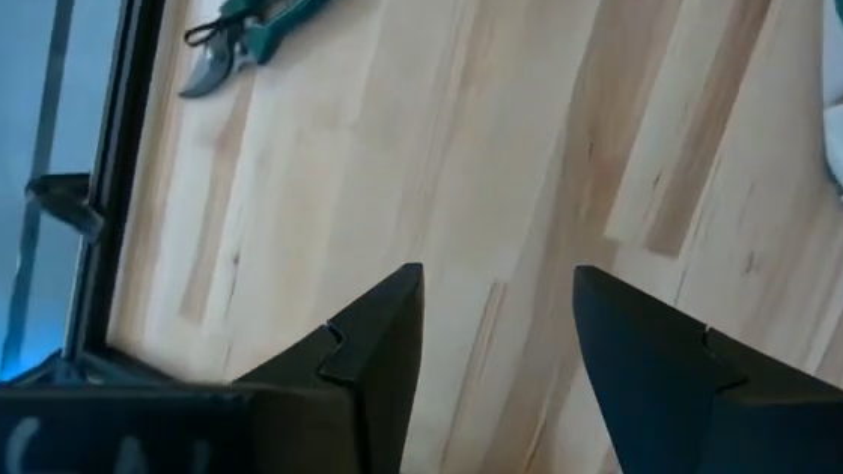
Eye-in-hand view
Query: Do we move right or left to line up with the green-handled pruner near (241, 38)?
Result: left
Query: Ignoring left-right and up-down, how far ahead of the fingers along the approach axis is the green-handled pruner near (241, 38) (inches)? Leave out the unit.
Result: 10.9
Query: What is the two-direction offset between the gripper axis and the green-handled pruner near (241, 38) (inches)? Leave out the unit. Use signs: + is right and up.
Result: -6.5, 2.0
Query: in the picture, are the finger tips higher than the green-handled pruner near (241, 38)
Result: no
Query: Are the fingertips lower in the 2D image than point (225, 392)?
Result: no
